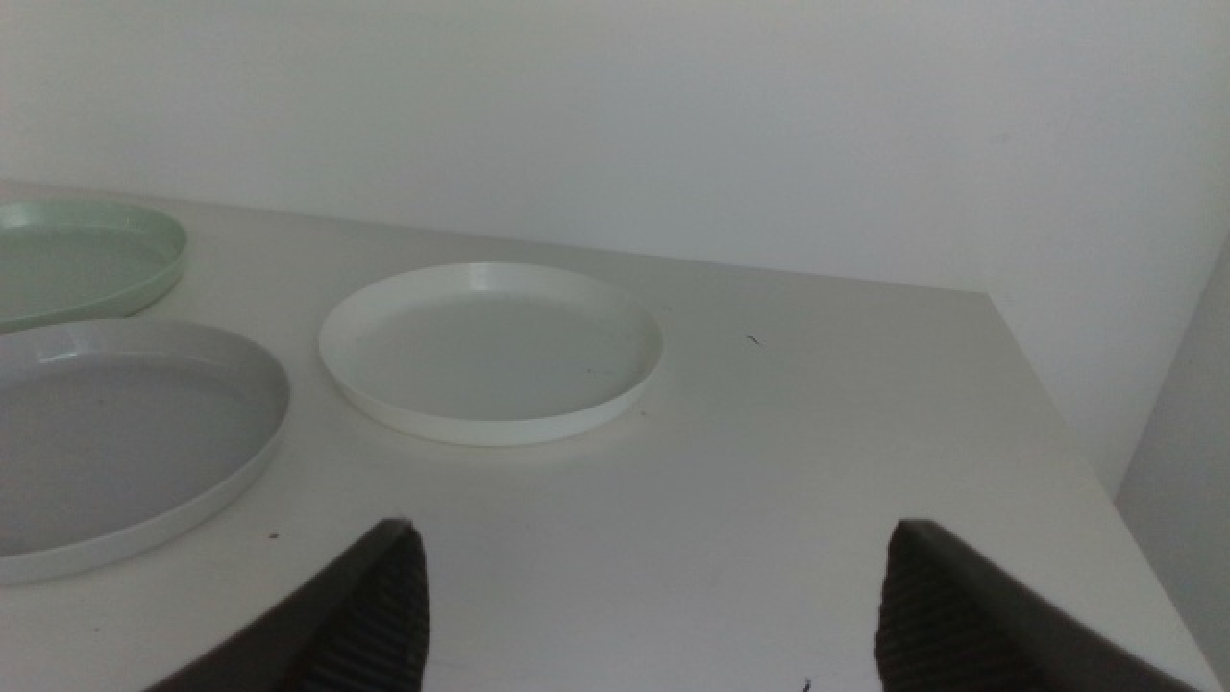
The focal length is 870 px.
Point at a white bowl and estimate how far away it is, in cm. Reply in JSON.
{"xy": [491, 350], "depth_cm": 49.7}
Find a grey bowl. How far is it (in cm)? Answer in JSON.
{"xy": [116, 433], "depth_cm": 40.3}
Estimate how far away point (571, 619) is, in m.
0.330
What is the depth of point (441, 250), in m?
0.630
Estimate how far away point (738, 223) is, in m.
0.636
